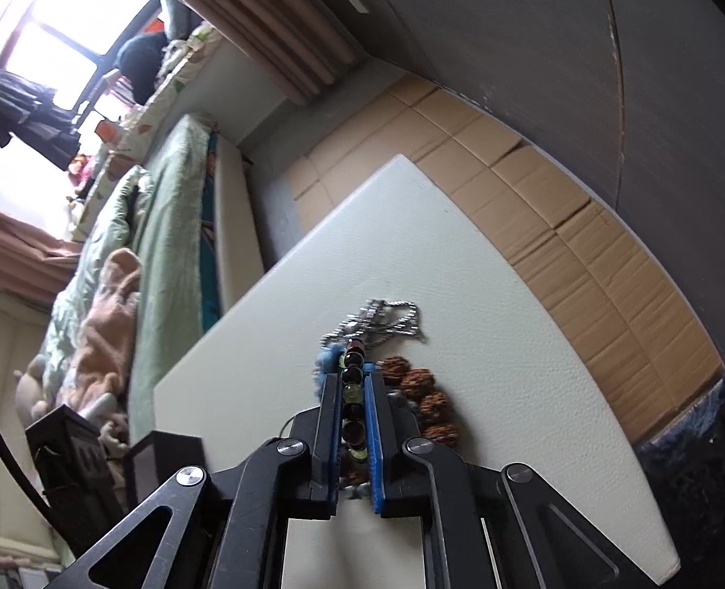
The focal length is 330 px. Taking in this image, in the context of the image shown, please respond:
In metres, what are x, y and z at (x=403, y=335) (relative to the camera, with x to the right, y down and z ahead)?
(0.025, 0.025, 0.201)

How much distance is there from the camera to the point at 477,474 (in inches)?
2.65

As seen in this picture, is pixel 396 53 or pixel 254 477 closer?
pixel 254 477

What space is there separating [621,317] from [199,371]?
0.662m

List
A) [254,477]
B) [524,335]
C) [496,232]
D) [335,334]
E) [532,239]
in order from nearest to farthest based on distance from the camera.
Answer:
[254,477], [524,335], [335,334], [532,239], [496,232]

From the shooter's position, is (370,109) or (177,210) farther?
(370,109)

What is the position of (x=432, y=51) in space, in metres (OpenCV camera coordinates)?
(0.212, -0.711, 0.740)

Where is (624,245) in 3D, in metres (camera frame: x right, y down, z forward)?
(0.511, -0.098, 0.477)

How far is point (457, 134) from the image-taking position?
2.667 feet

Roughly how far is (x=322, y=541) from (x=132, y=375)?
0.456 metres

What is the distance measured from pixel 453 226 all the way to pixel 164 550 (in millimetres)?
214

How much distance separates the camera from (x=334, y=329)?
0.772ft

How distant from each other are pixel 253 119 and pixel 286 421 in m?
1.630

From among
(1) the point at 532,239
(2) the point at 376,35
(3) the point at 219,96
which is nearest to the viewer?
(1) the point at 532,239

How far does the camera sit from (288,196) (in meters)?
1.167

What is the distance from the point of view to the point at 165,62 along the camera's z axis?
3.733ft

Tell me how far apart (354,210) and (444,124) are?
77.5 centimetres

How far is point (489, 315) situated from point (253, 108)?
5.404ft

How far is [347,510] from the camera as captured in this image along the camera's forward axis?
0.175 m

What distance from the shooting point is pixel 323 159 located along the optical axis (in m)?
1.132

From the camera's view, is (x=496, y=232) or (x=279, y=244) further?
(x=279, y=244)

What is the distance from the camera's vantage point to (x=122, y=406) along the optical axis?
1.387 ft

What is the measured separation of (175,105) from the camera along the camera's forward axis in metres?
1.174
